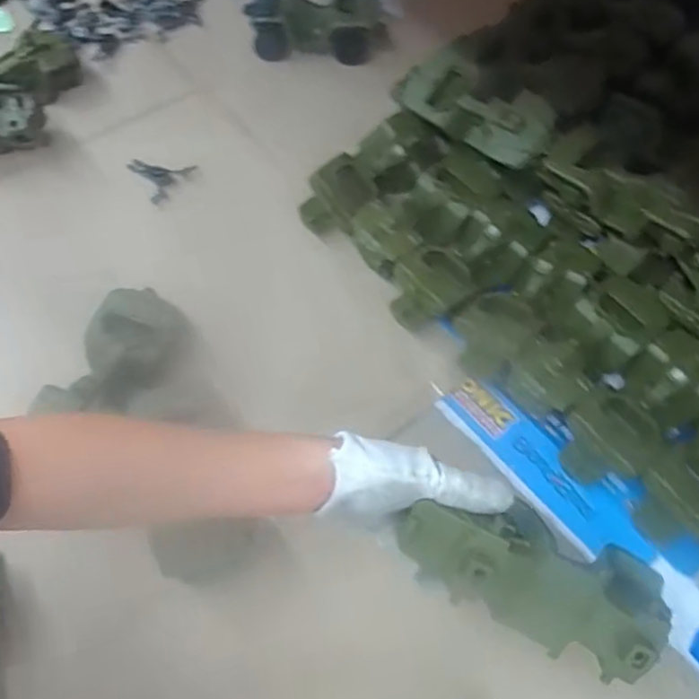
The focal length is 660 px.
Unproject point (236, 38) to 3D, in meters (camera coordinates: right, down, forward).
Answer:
(-0.159, -0.437, 0.918)

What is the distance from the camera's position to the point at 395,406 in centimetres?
67.8

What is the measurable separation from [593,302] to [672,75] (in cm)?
33.6

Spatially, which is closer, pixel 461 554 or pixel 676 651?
pixel 461 554

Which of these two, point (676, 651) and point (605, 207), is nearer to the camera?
point (676, 651)

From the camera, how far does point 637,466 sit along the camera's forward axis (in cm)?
57.3

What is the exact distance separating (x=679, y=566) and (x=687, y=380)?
0.168m

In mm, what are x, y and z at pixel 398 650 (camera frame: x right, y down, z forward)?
(43, 262, 574)

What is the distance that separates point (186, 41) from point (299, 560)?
0.745 metres

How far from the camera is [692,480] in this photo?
0.564 metres

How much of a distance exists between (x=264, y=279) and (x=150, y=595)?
365 millimetres

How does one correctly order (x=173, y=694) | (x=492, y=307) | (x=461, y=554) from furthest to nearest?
(x=492, y=307) > (x=173, y=694) > (x=461, y=554)

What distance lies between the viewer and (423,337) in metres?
0.691

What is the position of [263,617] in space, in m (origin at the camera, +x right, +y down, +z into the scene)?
(-0.076, 0.236, 0.581)

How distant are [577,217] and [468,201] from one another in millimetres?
118

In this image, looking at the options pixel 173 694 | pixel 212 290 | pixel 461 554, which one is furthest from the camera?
pixel 212 290

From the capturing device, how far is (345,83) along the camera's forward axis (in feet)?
2.889

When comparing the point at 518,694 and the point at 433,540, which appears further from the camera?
the point at 518,694

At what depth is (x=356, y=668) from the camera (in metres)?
0.570

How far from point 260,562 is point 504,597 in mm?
244

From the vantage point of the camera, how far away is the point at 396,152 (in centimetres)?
74.5

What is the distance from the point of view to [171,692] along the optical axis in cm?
54.8

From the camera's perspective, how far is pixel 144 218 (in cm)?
81.6
